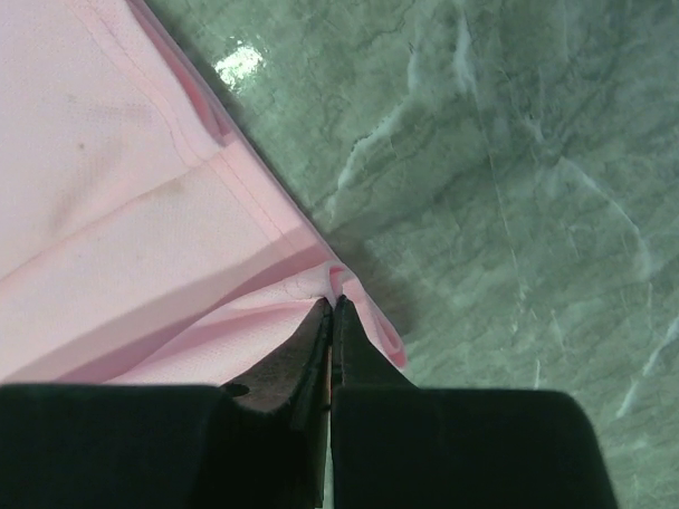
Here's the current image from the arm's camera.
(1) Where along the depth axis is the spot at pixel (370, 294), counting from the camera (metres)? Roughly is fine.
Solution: 0.18 metres from the camera.
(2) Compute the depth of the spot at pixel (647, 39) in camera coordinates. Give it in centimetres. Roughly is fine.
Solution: Close to 13 centimetres.
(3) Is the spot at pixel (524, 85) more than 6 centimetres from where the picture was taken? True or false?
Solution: true
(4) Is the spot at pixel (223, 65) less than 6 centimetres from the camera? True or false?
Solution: false
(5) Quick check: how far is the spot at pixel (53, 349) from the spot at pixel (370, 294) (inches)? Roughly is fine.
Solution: roughly 6 inches
